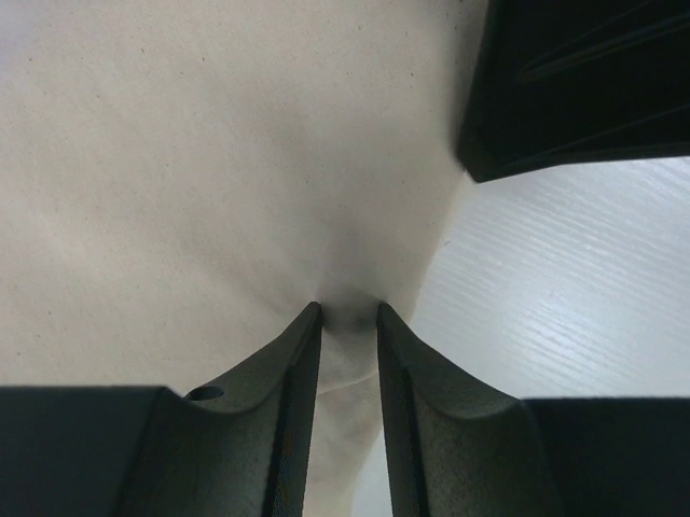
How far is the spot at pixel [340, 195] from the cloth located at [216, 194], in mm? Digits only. 45
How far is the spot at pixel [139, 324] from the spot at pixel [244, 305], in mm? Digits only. 43
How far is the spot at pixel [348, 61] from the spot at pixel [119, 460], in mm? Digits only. 132
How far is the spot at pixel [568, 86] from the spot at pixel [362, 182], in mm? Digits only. 74
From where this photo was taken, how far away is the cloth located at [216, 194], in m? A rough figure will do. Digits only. 0.15
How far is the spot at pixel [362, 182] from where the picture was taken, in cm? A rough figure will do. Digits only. 15
